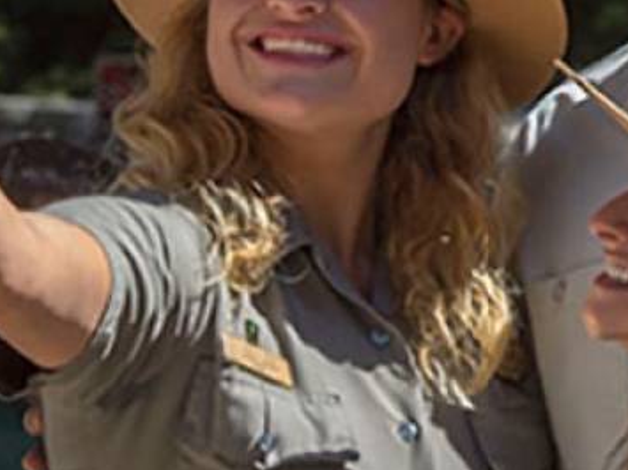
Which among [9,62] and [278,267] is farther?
[9,62]

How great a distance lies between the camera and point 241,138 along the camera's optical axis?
133 inches

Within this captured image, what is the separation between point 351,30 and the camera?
132 inches

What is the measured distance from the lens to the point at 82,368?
2.98 m

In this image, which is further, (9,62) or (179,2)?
(9,62)

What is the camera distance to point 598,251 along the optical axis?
3.43 metres

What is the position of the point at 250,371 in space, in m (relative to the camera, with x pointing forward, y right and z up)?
(3.19, -0.07, -0.15)

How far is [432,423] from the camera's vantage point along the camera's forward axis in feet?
11.0

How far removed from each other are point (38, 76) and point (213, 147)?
25.9 m

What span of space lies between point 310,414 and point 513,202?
0.51 meters

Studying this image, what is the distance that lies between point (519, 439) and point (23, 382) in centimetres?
66

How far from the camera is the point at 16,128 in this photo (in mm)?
26779

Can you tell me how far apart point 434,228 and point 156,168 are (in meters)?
0.39

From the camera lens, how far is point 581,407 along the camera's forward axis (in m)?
3.44

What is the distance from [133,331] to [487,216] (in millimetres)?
675

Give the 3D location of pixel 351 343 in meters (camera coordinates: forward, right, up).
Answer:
(3.35, 0.04, -0.13)

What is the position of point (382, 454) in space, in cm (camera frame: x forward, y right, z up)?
(329, 8, -26)

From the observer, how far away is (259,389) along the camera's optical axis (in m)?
3.19

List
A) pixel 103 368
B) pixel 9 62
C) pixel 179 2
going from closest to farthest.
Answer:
pixel 103 368 → pixel 179 2 → pixel 9 62

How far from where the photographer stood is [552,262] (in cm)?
351

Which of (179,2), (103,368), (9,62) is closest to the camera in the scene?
(103,368)

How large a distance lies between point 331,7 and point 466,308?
15.9 inches

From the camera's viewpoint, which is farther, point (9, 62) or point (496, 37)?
point (9, 62)
